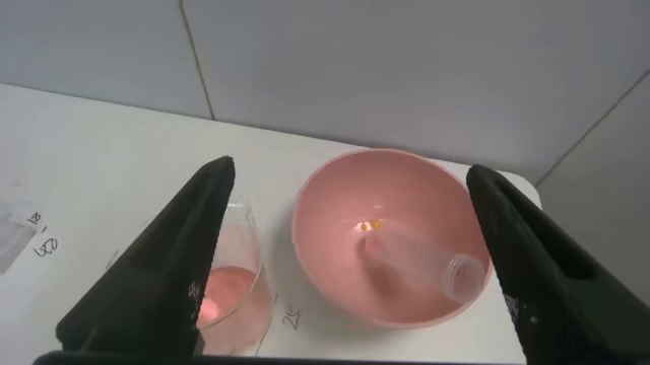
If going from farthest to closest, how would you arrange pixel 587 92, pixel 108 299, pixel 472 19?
pixel 587 92 → pixel 472 19 → pixel 108 299

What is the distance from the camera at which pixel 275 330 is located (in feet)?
0.87

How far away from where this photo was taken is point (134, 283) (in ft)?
0.24

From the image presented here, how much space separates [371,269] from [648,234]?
1.317 ft

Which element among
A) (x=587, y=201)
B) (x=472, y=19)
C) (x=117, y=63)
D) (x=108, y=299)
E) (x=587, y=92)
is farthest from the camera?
(x=587, y=201)

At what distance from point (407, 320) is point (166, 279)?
183 millimetres

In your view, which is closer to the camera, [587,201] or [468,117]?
[468,117]

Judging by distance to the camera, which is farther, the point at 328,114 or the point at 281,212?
the point at 328,114

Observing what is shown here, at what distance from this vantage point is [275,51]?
31.5 cm

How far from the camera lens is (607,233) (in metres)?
0.44

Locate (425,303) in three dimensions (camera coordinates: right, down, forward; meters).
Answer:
(0.079, 0.091, 0.254)

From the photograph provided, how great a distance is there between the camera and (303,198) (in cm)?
25.8

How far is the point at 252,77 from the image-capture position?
344mm

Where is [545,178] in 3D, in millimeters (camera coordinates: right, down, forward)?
(262, -9, 384)

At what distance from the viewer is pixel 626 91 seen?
28.6cm

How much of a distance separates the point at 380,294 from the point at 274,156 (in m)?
0.19

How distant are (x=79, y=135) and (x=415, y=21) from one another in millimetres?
383

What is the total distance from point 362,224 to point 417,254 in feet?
0.22

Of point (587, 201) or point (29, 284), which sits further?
point (587, 201)

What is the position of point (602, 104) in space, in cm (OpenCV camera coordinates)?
(25.7, -7.5, 29.9)

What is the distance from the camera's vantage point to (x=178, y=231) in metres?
0.09

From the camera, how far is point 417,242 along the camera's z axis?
0.884 feet

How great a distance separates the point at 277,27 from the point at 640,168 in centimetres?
40.1
